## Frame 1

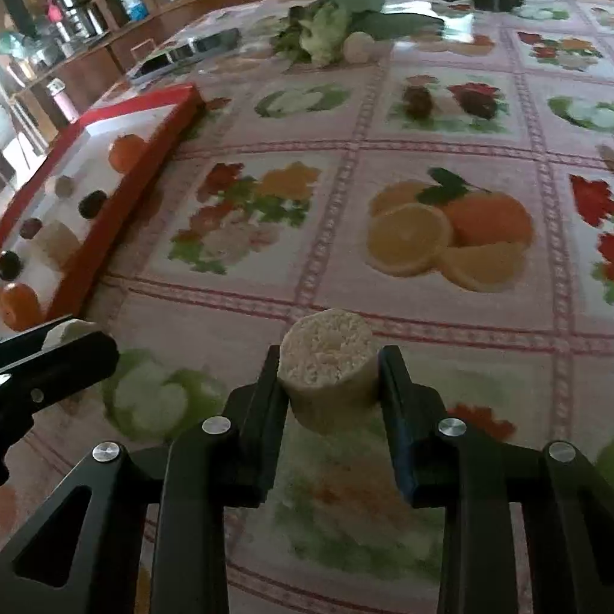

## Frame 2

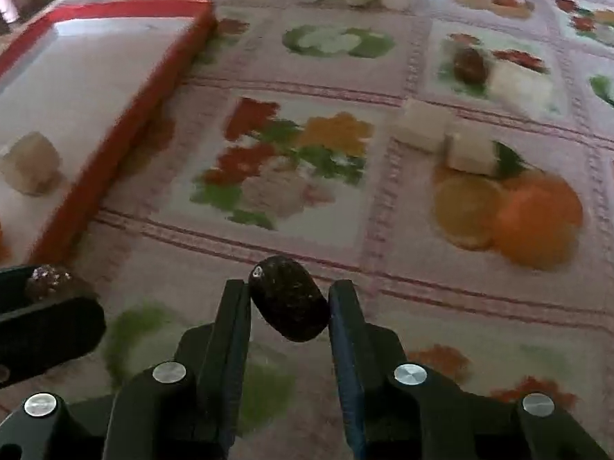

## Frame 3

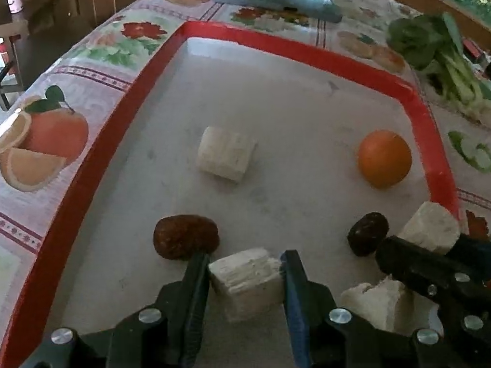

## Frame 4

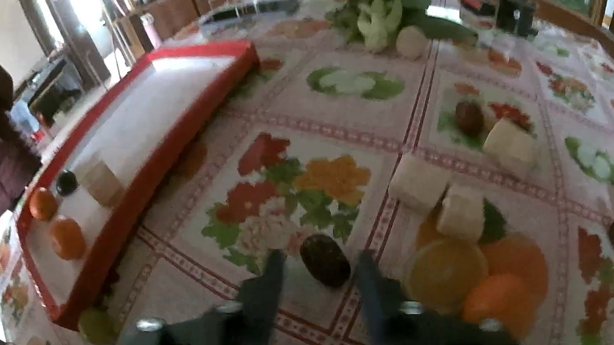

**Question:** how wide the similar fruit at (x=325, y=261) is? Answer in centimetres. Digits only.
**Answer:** 1.8

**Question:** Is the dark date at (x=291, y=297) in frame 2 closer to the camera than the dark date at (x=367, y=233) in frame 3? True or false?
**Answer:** true

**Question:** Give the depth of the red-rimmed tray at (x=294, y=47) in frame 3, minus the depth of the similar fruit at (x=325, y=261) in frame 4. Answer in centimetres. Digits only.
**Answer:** 9.3

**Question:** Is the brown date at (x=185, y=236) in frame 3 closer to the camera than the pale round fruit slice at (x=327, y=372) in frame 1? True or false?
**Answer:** false

